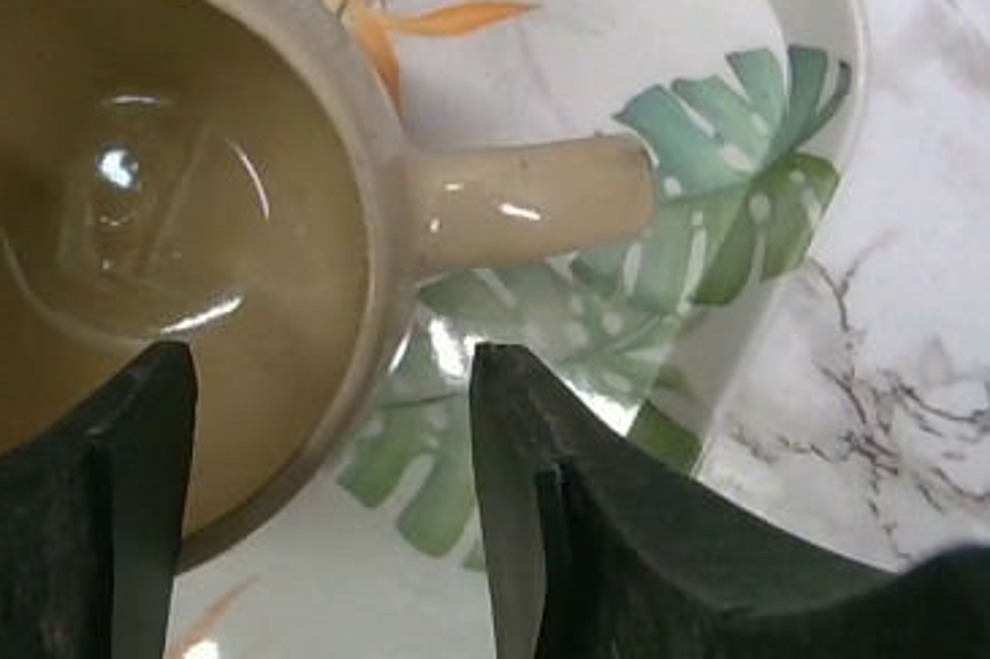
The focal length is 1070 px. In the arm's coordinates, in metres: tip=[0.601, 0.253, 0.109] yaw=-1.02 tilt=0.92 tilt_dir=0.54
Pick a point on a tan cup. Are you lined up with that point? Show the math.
Tan cup: pixel (66, 142)
Going straight down, the gripper lands at: (333, 361)
Gap right in the picture ≈ -0.046 m
Gap up in the picture ≈ 0.035 m
Picture right, in the arm's axes = (cos(yaw), sin(yaw)) = (cos(-1.02), sin(-1.02)) = (0.523, -0.852)
Picture up, in the arm's axes = (-sin(yaw), cos(yaw)) = (0.852, 0.523)
Move = gap right · picture right + gap up · picture up = -0.046 · (0.523, -0.852) + 0.035 · (0.852, 0.523) = (0.006, 0.057) m
New position = tip + move = (0.601, 0.253) + (0.006, 0.057) = (0.607, 0.310) m
Distance to move = √(0.006² + 0.057²) = 0.057 m
Lined up (within 0.02 m)? 0.057 ≥ 0.02, so no
